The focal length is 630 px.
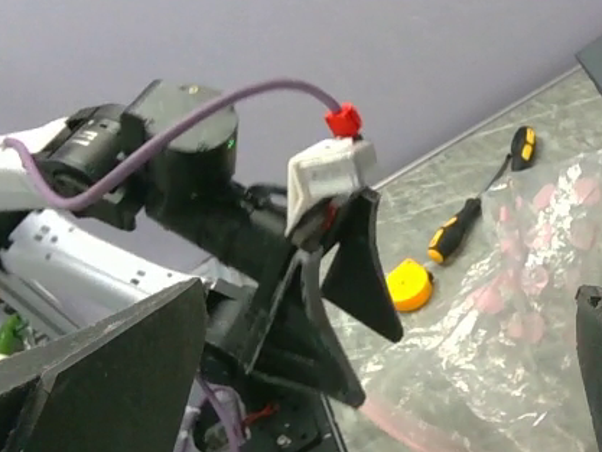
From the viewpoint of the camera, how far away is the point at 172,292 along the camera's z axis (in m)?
0.141

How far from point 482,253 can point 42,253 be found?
0.458 m

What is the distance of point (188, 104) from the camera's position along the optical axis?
16.28 inches

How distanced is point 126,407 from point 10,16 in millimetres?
747

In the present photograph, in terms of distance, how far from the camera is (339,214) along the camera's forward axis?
18.19 inches

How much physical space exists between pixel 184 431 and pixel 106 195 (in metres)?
0.389

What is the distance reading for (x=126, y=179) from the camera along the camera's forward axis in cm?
45.1

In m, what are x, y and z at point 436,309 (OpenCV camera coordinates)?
(0.153, 0.094, 0.688)

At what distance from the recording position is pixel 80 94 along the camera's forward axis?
31.93 inches

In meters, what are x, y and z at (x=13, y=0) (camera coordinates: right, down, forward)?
(-0.309, -0.248, 0.746)

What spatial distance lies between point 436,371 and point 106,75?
52.7 cm

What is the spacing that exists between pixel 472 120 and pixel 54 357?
36.11 inches

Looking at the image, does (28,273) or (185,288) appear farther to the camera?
(28,273)

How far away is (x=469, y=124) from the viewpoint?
95.3 cm

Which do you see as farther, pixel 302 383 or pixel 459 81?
pixel 459 81

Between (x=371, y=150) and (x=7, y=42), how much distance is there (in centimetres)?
54.2

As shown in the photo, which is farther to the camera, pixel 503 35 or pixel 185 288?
pixel 503 35

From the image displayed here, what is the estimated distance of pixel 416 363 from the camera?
2.130 ft

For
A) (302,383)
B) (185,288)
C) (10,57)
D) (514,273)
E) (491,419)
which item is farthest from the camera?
(10,57)

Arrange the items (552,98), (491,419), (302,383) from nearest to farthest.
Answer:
(302,383) → (491,419) → (552,98)

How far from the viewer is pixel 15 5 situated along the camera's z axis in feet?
2.453

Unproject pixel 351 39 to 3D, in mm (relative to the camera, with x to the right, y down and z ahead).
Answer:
(70, -251, 842)

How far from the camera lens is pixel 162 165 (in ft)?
1.357
